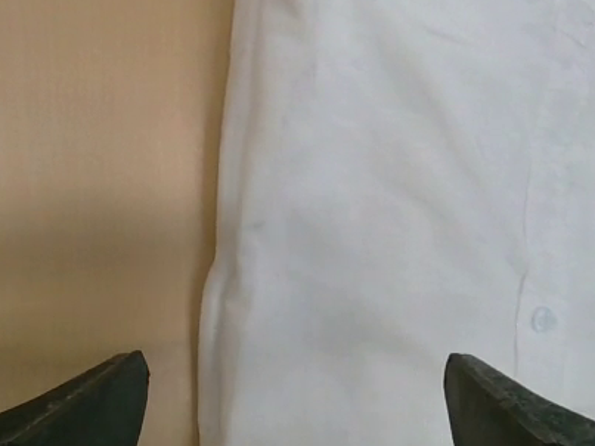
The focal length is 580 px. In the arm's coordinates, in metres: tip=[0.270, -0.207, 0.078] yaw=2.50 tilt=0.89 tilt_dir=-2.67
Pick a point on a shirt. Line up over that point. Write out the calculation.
Shirt: at (462, 204)
Where the gripper would land: (213, 329)
Offset right in the picture: about 0.101 m
Offset up in the picture: about 0.045 m
Picture right, in the arm's axes = (cos(yaw), sin(yaw)) = (cos(2.50), sin(2.50)) = (-0.801, 0.598)
Picture up, in the arm's axes = (-sin(yaw), cos(yaw)) = (-0.598, -0.801)
Move = offset right * picture right + offset up * picture up = 0.101 * (-0.801, 0.598) + 0.045 * (-0.598, -0.801) = (-0.108, 0.024) m
Goal = tip + move = (0.270, -0.207) + (-0.108, 0.024) = (0.162, -0.183) m
Length of the move = sqrt((-0.108)^2 + 0.024^2) = 0.111 m
Lined up before the move (within 0.02 m)? 0.111 >= 0.02, so no
